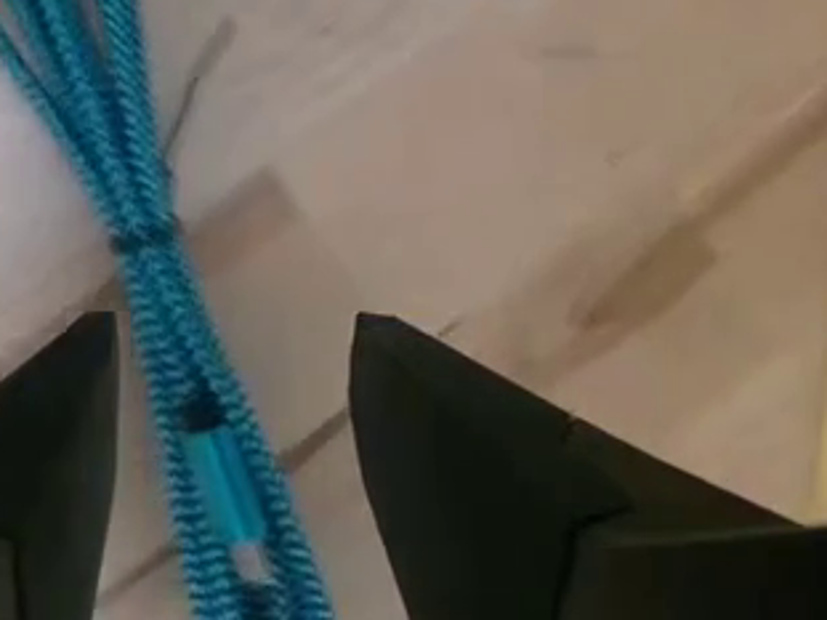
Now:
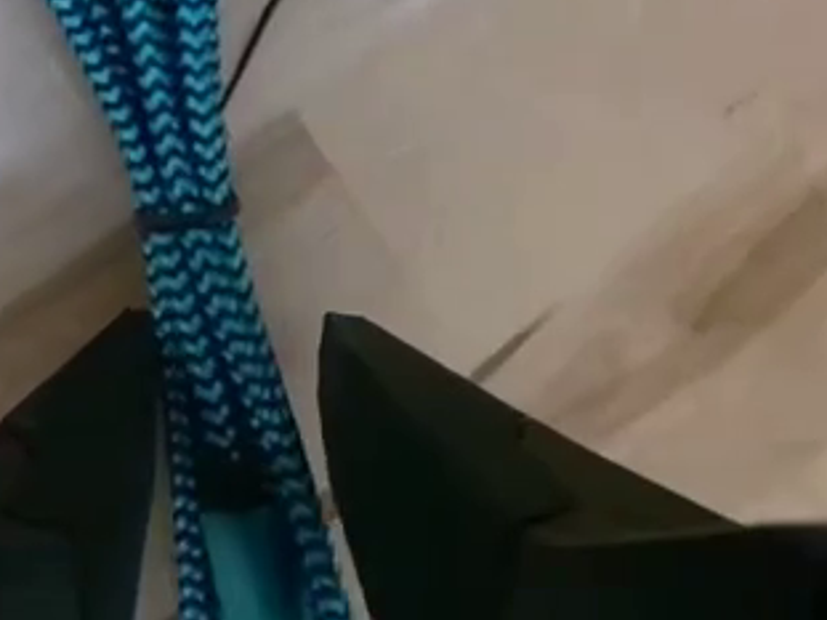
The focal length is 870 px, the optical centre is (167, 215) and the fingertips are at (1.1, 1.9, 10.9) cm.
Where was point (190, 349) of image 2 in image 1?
[155, 330]
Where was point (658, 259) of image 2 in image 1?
[554, 275]
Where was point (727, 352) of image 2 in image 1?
[613, 345]
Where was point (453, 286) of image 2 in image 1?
[391, 295]
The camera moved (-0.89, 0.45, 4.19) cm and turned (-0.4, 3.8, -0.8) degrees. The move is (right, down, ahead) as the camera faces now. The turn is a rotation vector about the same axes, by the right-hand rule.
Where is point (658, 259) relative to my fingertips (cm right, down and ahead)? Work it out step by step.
In image 1: (554, 275)
Lens distortion: small
Corrected for the turn = (554, 275) rotated by (0.4, -3.8, 0.8) degrees = (486, 272)
Shift in x = 486 - 658 = -172 px
Pixels from centre = 486 - 167 = 319 px
Depth = (focal length · move right - pixels from centre · move ahead) / shift = (870 · (-0.89) - 319 · 4.19) / (-172) = (-774.3 - 1336.61) / (-172) = -2110.91 / (-172) = 12.3 cm
Right of the camera = (x - centre x) · depth / focal length = (658 - 167) · 12.3 / 870 = 6.9 cm
Down from the camera = (y - centre y) · depth / focal length = (259 - 215) · 12.3 / 870 = 0.6 cm
Offset = (right, down, depth) - fingertips = (6.9, 0.6, 12.3) - (1.1, 1.9, 10.9) = (5.8, -1.3, 1.4) cm
Between the fingers? no
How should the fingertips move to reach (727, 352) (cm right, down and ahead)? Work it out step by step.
In image 1: (613, 345)
Lens distortion: small
Corrected for the turn = (613, 345) rotated by (0.4, -3.8, 0.8) degrees = (540, 341)
Shift in x = 540 - 727 = -187 px
Pixels from centre = 540 - 167 = 373 px
Depth = (focal length · move right - pixels from centre · move ahead) / shift = (870 · (-0.89) - 373 · 4.19) / (-187) = (-774.3 - 1562.87) / (-187) = -2337.17 / (-187) = 12.5 cm
Right of the camera = (x - centre x) · depth / focal length = (727 - 167) · 12.5 / 870 = 8.0 cm
Down from the camera = (y - centre y) · depth / focal length = (352 - 215) · 12.5 / 870 = 2.0 cm
Offset = (right, down, depth) - fingertips = (8.0, 2.0, 12.5) - (1.1, 1.9, 10.9) = (6.9, 0.1, 1.6) cm
Between the fingers? no
